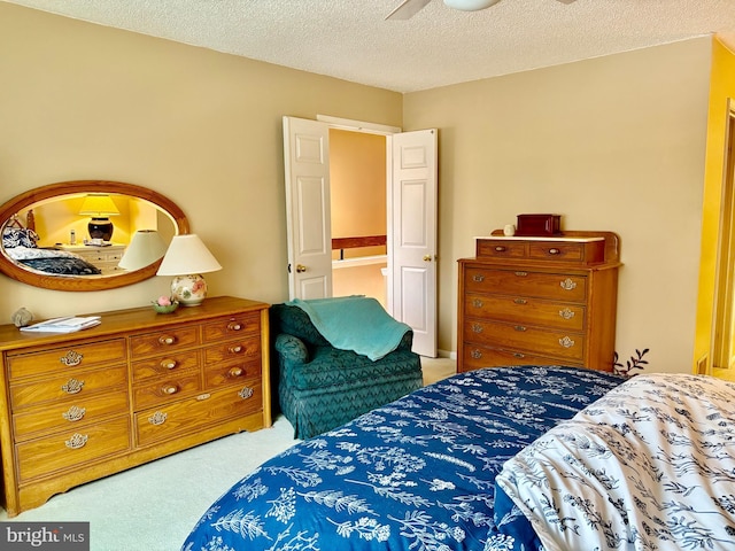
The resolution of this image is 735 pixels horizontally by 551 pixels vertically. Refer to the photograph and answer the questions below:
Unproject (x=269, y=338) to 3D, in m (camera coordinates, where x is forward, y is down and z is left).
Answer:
(3.57, 0.44, 0.69)

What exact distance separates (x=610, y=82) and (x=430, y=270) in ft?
7.13

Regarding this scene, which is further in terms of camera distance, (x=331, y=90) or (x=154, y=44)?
(x=331, y=90)

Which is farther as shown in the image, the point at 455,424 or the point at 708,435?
the point at 455,424

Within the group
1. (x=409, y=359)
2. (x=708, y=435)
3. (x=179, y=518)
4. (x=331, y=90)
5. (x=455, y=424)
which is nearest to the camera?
(x=708, y=435)

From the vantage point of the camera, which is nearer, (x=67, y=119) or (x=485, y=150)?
(x=67, y=119)

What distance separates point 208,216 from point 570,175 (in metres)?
2.87

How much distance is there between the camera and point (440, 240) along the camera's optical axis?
5051mm

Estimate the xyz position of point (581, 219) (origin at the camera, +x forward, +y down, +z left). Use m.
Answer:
(4.13, -0.45, -1.74)

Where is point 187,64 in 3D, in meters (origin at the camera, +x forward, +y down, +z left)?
(3.52, -1.46, 1.24)

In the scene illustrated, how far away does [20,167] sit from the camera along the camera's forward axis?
9.30 feet

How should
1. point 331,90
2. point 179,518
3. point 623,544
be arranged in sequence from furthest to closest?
point 331,90, point 179,518, point 623,544

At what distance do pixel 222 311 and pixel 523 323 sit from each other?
2232 mm

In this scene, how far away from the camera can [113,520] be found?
2.42 m

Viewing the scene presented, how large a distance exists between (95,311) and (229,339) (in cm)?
83

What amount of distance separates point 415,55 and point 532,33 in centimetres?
87

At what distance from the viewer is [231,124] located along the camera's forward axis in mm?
3795

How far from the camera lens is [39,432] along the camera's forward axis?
2.52 m

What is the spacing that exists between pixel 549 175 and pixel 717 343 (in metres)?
2.09

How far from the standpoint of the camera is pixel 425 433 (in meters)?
1.68

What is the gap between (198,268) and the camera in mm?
3266

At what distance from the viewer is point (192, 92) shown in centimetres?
356

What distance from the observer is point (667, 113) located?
3.65m
